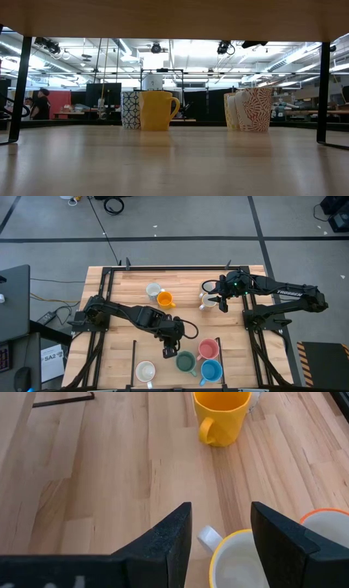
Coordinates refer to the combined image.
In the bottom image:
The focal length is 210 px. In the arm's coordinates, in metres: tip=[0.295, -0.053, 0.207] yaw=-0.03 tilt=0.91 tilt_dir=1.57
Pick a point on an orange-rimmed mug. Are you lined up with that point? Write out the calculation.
Orange-rimmed mug: pixel (336, 534)
Spot straight below the gripper: (220, 552)
Gap right in the picture ≈ 0.127 m
Gap up in the picture ≈ 0.023 m
Picture right, in the arm's axes = (cos(yaw), sin(yaw)) = (cos(-0.03), sin(-0.03)) = (1.000, -0.030)
Picture up, in the arm's axes = (-sin(yaw), cos(yaw)) = (0.030, 1.000)
Move = gap right × picture right + gap up × picture up = 0.127 × (1.000, -0.030) + 0.023 × (0.030, 1.000) = (0.128, 0.019) m
Target = tip + move = (0.295, -0.053) + (0.128, 0.019) = (0.423, -0.034) m
Length of the move = √(0.128² + 0.019²) = 0.129 m
Lined up (within 0.02 m)? 0.129 ≥ 0.02, so no
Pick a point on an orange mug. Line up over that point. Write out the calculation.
Orange mug: pixel (221, 402)
Spot straight below the gripper: (220, 552)
Gap right in the picture ≈ 0.010 m
Gap up in the picture ≈ 0.263 m
Picture right, in the arm's axes = (cos(yaw), sin(yaw)) = (cos(-0.03), sin(-0.03)) = (1.000, -0.030)
Picture up, in the arm's axes = (-sin(yaw), cos(yaw)) = (0.030, 1.000)
Move = gap right × picture right + gap up × picture up = 0.010 × (1.000, -0.030) + 0.263 × (0.030, 1.000) = (0.018, 0.263) m
Target = tip + move = (0.295, -0.053) + (0.018, 0.263) = (0.313, 0.210) m
Length of the move = √(0.018² + 0.263²) = 0.264 m
Lined up already (within 0.02 m)? 0.264 ≥ 0.02, so no
